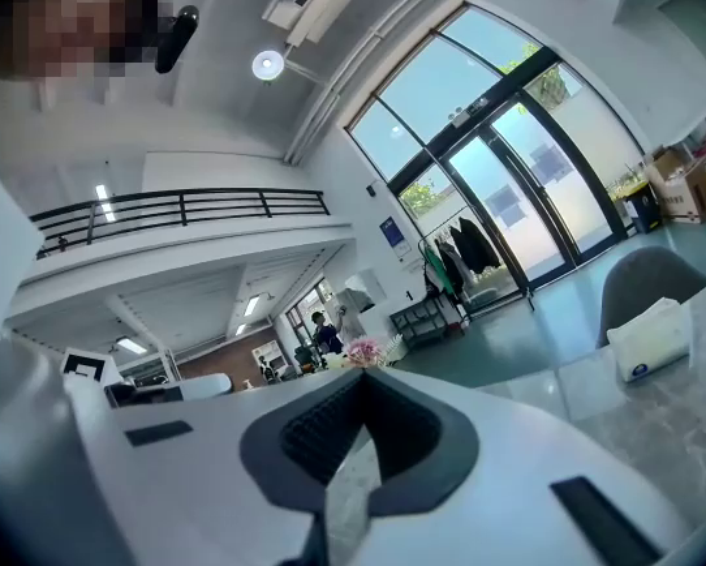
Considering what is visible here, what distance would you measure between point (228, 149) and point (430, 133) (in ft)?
12.81

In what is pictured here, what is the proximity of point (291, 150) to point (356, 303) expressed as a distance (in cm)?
374.6

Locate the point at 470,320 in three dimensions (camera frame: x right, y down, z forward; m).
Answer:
(1.961, 0.634, 2.973)

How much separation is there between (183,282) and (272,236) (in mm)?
1606

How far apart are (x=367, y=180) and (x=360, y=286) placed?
6.554 feet

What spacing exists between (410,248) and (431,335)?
1515 mm

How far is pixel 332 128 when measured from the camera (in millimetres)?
3654

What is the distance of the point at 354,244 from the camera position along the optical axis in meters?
4.00

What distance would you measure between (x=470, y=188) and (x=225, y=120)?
5.10 m

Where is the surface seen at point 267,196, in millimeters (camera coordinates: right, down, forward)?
(-1582, -1578, 3341)

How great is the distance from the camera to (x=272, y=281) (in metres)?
4.59

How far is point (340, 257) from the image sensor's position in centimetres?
438.5

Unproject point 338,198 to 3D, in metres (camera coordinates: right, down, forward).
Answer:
(-0.330, -1.775, 3.999)

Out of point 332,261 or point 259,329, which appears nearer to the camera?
point 332,261

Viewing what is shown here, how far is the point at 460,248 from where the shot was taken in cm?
258.9

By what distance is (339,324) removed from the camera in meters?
4.25

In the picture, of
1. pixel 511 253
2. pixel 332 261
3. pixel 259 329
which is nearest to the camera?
pixel 511 253

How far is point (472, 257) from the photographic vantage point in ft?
8.03

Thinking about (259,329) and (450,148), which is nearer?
(450,148)

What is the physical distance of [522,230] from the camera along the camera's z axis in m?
2.23

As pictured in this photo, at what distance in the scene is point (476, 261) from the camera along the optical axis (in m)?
2.43

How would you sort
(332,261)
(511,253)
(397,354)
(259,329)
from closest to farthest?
(511,253)
(397,354)
(332,261)
(259,329)

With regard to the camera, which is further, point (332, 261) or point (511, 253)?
point (332, 261)
